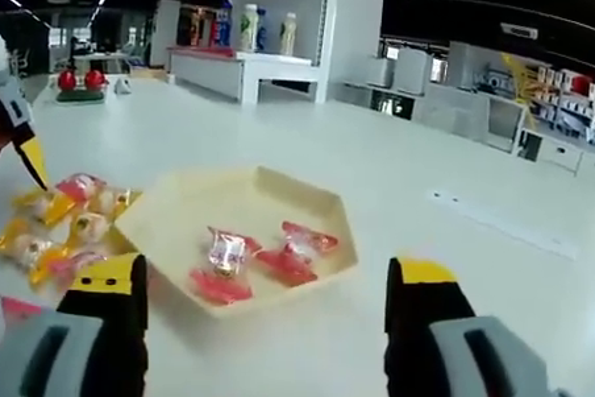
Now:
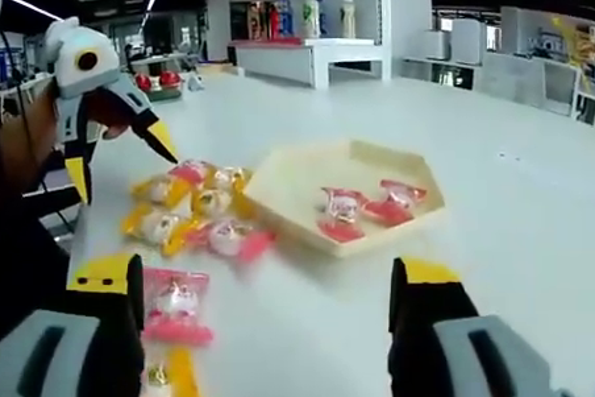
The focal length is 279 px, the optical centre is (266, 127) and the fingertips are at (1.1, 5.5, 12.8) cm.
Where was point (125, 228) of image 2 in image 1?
out of view
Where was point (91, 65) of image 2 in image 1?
out of view
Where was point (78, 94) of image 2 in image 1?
out of view
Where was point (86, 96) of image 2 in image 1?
out of view
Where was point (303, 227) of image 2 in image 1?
[169, 277]
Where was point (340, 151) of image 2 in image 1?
[245, 179]
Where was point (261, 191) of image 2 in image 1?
[133, 225]
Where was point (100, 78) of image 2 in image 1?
out of view
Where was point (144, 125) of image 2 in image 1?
[19, 141]
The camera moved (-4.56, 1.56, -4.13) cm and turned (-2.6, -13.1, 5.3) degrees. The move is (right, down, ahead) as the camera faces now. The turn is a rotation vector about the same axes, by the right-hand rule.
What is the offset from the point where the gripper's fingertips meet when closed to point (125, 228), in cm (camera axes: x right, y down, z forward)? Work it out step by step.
Same point in image 1: out of view, so can't triangulate
Depth by eye ≈ 22.3 cm
Right of the camera ≈ -13.0 cm
Down from the camera ≈ 9.4 cm
Offset = (right, down, depth) - fingertips = (-13.0, 9.4, 22.3) - (1.1, 5.5, 12.8) = (-14.1, 3.9, 9.5) cm
If I closed now, would that point be between the fingertips? no
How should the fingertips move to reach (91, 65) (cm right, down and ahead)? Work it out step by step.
Same point in image 1: out of view, so can't triangulate
Depth by eye ≈ 24.2 cm
Right of the camera ≈ -18.1 cm
Down from the camera ≈ -6.4 cm
Offset = (right, down, depth) - fingertips = (-18.1, -6.4, 24.2) - (1.1, 5.5, 12.8) = (-19.2, -11.9, 11.4) cm
If I closed now, would that point be between the fingertips? no
